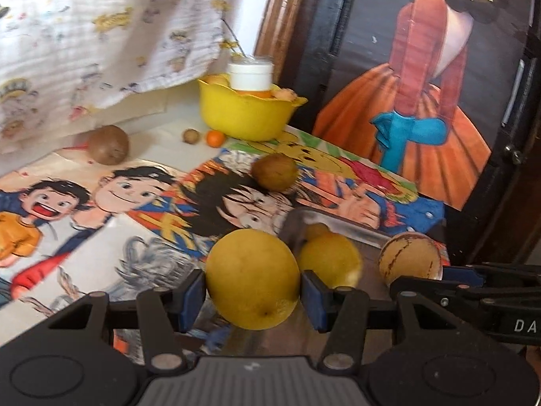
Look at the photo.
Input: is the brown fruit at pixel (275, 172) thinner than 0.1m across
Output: yes
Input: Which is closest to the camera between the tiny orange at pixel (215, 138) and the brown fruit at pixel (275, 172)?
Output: the brown fruit
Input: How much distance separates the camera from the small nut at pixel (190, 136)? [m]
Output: roughly 0.477m
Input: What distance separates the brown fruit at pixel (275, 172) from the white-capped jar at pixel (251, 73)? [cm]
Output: roughly 22.5cm
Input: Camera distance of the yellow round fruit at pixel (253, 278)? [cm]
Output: roughly 13.9cm
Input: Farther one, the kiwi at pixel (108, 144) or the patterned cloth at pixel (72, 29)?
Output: the kiwi
